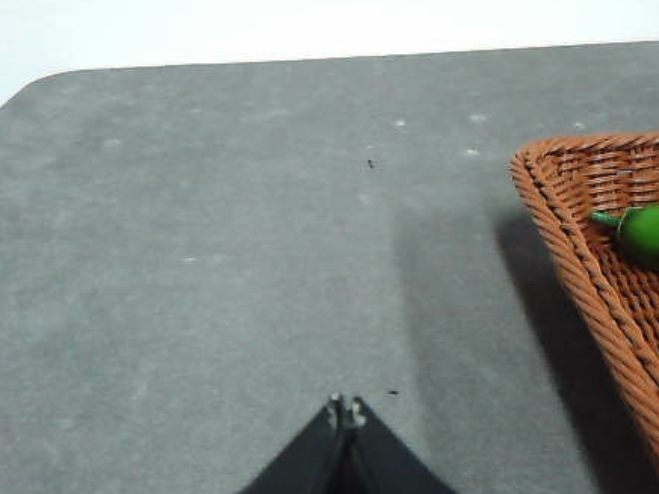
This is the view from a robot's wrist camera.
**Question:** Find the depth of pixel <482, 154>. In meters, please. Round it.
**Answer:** about 0.52 meters

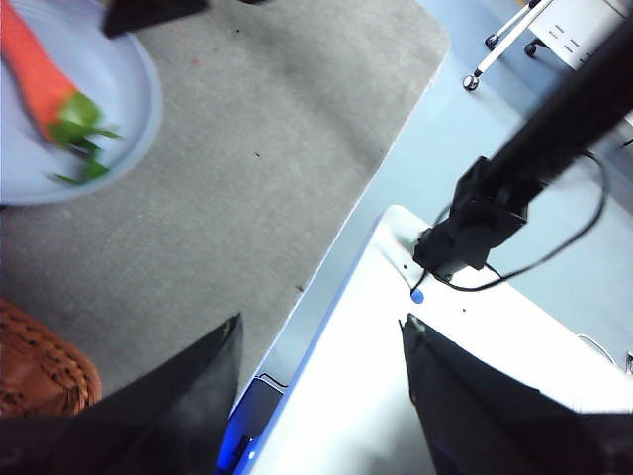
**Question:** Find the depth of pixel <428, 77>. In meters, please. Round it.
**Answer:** about 0.72 meters

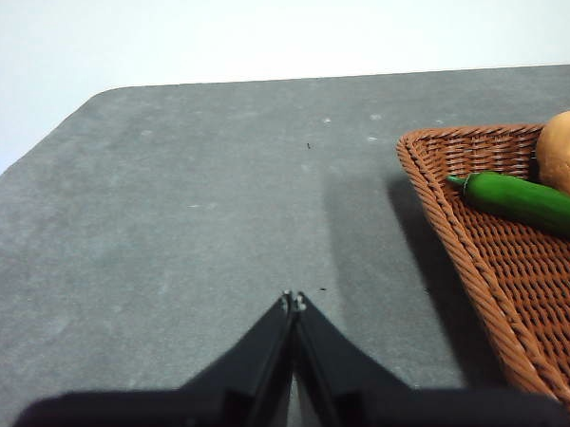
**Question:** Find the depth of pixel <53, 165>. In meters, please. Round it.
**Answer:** about 0.50 meters

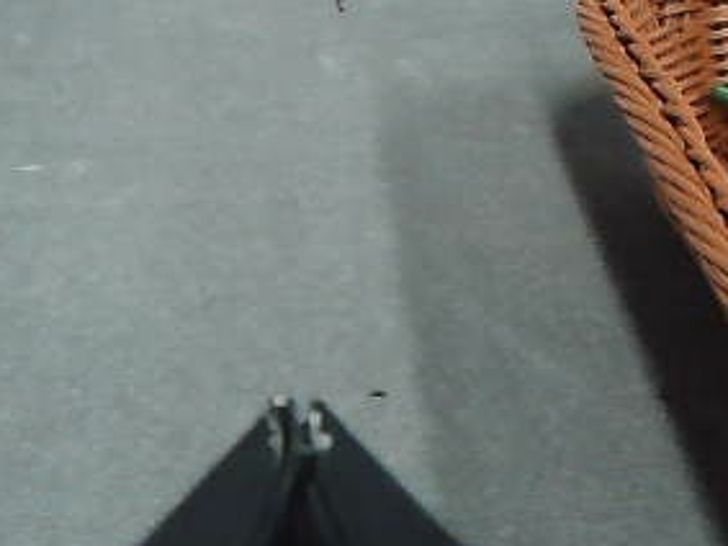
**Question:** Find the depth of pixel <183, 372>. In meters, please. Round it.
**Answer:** about 0.32 meters

